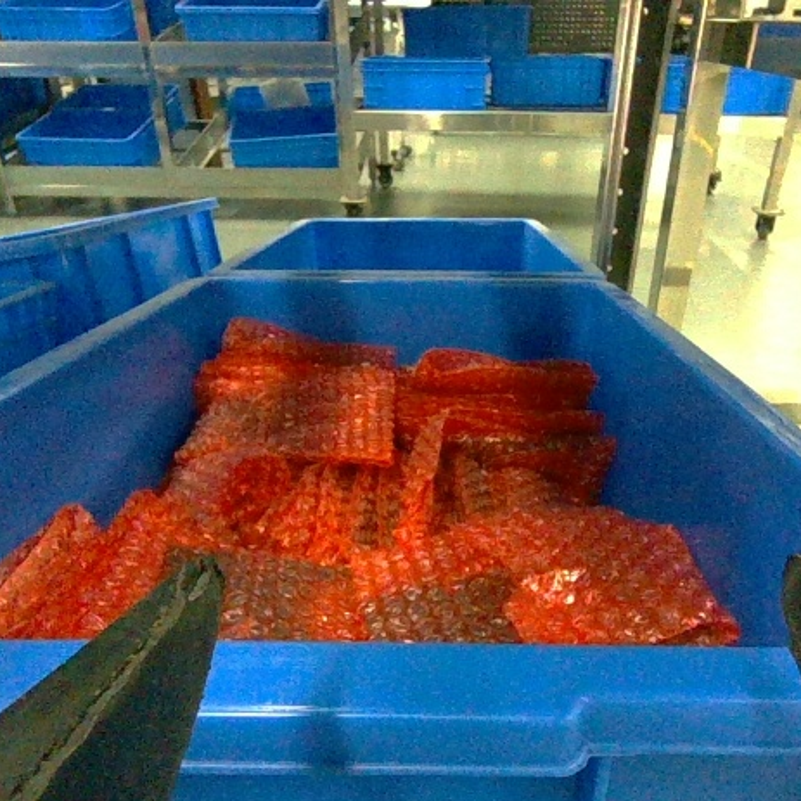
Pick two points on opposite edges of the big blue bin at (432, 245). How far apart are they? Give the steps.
Real span ≈ 34.6 cm
Edges: (269, 243), (566, 248)
Span in the image = √((566 − 269)² + (248 − 243)²) = 297 px
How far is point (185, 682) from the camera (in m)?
0.087
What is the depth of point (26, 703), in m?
0.069
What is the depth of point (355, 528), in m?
0.380
